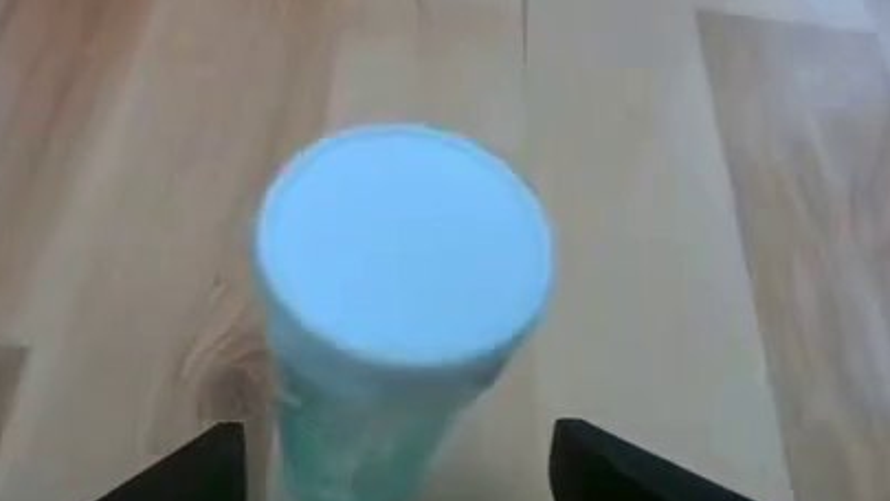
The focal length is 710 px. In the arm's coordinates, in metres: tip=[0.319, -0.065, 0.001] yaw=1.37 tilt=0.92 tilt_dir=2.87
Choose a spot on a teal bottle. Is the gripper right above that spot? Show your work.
Teal bottle: pixel (392, 335)
Spot straight below the gripper: (408, 456)
Gap right in the image ≈ -0.011 m
Gap up in the image ≈ -0.013 m (as if seen from straight overhead; perspective puts the point's pixel above the landing spot)
Image right, in the arm's axes = (cos(yaw), sin(yaw)) = (cos(1.37), sin(1.37)) = (0.199, 0.980)
Image up, in the arm's axes = (-sin(yaw), cos(yaw)) = (-0.980, 0.199)
Move = gap right · image right + gap up · image up = -0.011 · (0.199, 0.980) + (-0.013) · (-0.980, 0.199) = (0.011, -0.013) m
Target = tip + move = (0.319, -0.065) + (0.011, -0.013) = (0.330, -0.078) m
Length of the move = √(0.011² + (-0.013)²) = 0.017 m
Lined up (within 0.02 m)? 0.017 < 0.02, so yes
